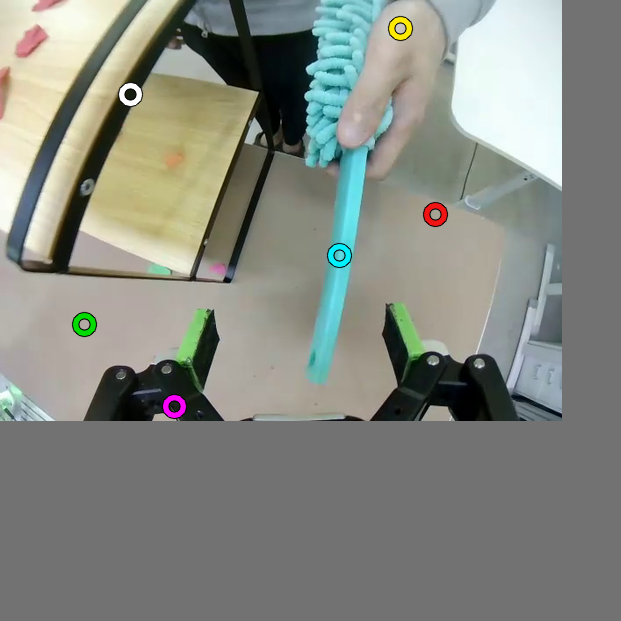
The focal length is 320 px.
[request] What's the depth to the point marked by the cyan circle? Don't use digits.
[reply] one hundred seventy-six millimetres
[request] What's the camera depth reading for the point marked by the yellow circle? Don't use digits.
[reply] one hundred fifty-seven millimetres
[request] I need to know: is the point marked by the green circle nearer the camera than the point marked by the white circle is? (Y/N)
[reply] N
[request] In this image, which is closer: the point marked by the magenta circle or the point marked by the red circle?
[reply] the point marked by the magenta circle
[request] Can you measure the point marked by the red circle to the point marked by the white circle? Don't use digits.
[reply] four hundred thirty-nine millimetres
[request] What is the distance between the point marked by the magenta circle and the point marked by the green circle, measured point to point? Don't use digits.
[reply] four hundred eighty-seven millimetres
